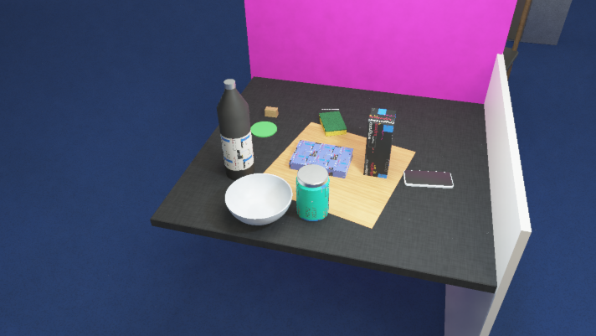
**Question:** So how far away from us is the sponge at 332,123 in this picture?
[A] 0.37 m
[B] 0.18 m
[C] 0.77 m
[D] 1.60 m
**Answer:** D

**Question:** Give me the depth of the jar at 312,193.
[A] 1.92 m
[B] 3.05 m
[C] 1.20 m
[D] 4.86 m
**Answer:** C

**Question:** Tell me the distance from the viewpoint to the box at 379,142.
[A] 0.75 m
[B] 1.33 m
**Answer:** B

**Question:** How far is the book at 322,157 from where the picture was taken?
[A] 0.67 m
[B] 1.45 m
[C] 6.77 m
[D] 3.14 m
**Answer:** B

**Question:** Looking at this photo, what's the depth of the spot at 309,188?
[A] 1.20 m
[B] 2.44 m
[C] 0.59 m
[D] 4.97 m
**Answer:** A

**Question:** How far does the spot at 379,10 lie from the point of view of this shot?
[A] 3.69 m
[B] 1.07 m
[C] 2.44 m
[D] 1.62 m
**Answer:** D

